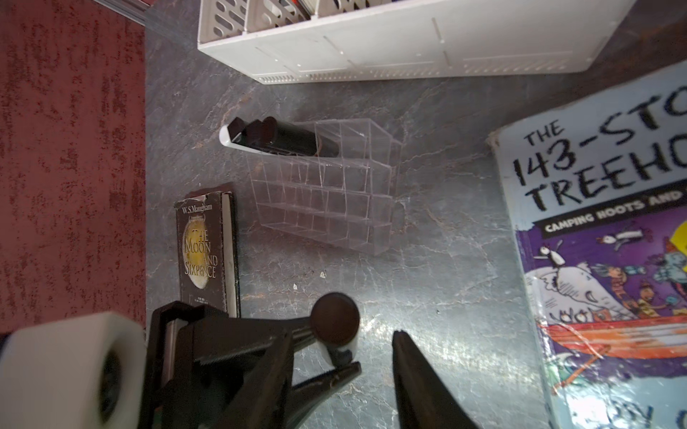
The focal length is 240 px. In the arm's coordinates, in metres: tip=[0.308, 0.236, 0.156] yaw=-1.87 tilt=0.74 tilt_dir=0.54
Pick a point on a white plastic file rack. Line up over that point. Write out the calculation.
White plastic file rack: pixel (372, 47)
Spot straight below the gripper: (431, 272)
Error right in the image ≈ -0.029 m
Error up in the image ≈ 0.166 m
Image right, in the arm's axes = (cos(yaw), sin(yaw)) = (cos(-1.87), sin(-1.87)) = (-0.295, -0.956)
Image up, in the arm's axes = (-sin(yaw), cos(yaw)) = (0.956, -0.295)
Move = error right × image right + error up × image up = -0.029 × (-0.295, -0.956) + 0.166 × (0.956, -0.295) = (0.167, -0.021) m
New position = tip + move = (0.308, 0.236) + (0.167, -0.021) = (0.475, 0.215) m
Length of the move = √(0.167² + (-0.021)²) = 0.168 m
Lined up before the move (within 0.02 m)? 0.168 ≥ 0.02, so no
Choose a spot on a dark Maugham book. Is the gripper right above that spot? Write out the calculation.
Dark Maugham book: pixel (203, 252)
Spot straight below the gripper: (431, 272)
Error right in the image ≈ -0.341 m
Error up in the image ≈ -0.013 m (measured in the arm's xy plane; from this camera angle, the point appears above the landing spot)
Image right, in the arm's axes = (cos(yaw), sin(yaw)) = (cos(-1.87), sin(-1.87)) = (-0.295, -0.956)
Image up, in the arm's axes = (-sin(yaw), cos(yaw)) = (0.956, -0.295)
Move = error right × image right + error up × image up = -0.341 × (-0.295, -0.956) + (-0.013) × (0.956, -0.295) = (0.088, 0.330) m
New position = tip + move = (0.308, 0.236) + (0.088, 0.330) = (0.396, 0.566) m
Length of the move = √(0.088² + 0.330²) = 0.342 m
Lined up (within 0.02 m)? 0.342 ≥ 0.02, so no
